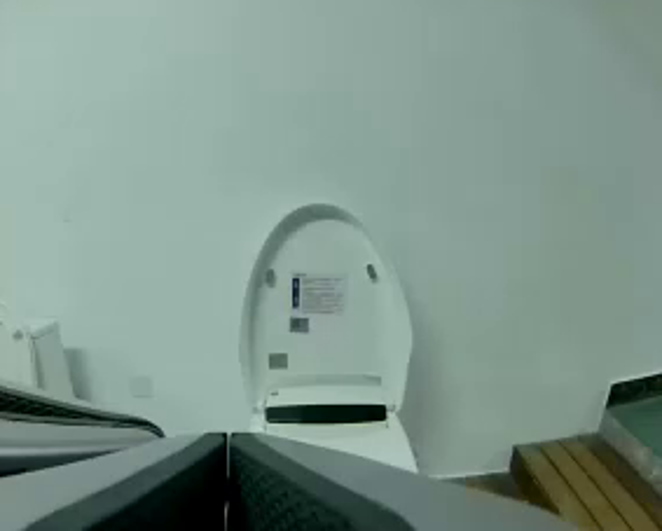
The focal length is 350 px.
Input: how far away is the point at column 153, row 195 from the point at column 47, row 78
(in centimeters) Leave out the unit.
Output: 60
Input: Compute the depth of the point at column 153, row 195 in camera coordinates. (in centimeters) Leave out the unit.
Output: 92
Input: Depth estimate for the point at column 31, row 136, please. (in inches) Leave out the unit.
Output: 34
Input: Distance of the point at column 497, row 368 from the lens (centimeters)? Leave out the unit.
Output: 103
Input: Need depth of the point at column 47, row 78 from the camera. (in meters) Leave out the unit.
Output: 0.85
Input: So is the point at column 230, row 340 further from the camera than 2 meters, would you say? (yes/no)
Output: no
